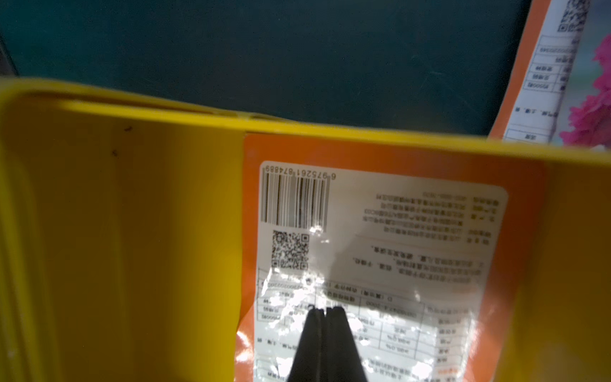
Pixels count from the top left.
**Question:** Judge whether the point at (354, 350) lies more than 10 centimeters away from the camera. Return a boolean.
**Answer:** false

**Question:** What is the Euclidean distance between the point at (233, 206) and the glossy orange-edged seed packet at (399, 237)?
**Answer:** roughly 7.7 centimeters

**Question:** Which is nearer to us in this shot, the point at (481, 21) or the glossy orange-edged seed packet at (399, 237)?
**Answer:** the glossy orange-edged seed packet at (399, 237)

